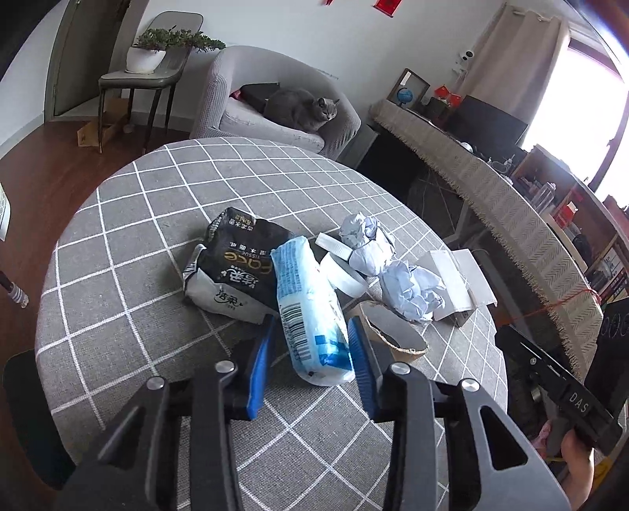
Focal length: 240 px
blue-and-white plastic tissue pack pixel:
<310, 306>
grey checked cloth position in the image:
<137, 243>
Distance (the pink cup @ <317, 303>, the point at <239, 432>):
no pink cup in view
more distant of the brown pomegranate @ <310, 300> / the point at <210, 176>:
can't see any brown pomegranate
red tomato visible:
no
